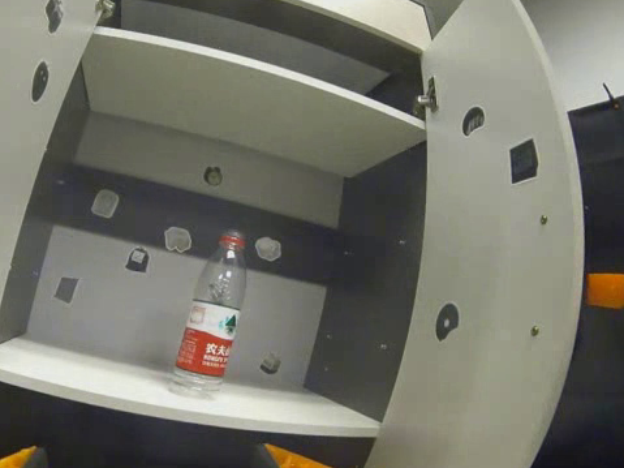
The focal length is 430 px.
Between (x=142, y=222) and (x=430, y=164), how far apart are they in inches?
18.08

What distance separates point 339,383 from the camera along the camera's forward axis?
0.62 meters

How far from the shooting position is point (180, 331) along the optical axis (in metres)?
0.64

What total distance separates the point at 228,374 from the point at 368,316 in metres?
0.27

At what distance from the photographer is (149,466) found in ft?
1.76

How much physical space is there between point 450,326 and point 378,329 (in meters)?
0.15

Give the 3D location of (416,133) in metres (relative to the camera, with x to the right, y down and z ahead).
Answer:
(0.163, -0.162, 0.589)

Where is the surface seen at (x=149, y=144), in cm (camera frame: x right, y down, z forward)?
(-27.0, -18.0, 66.0)

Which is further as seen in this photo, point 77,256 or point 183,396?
point 77,256

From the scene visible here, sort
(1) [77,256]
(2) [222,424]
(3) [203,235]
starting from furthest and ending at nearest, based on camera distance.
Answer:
(3) [203,235] > (1) [77,256] > (2) [222,424]

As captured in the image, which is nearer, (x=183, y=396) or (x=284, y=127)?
(x=183, y=396)

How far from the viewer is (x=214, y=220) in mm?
694

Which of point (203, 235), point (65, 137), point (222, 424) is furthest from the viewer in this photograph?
point (203, 235)

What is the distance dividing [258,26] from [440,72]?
29.6 centimetres

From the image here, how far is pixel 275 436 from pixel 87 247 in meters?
0.49

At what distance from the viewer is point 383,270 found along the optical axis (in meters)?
0.61

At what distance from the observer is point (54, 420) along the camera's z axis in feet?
1.62

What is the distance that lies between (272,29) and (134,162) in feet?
1.15

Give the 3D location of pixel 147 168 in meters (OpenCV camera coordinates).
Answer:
(-0.271, -0.128, 0.654)

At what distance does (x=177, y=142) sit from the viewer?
683 millimetres

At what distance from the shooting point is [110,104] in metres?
0.59

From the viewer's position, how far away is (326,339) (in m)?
0.70
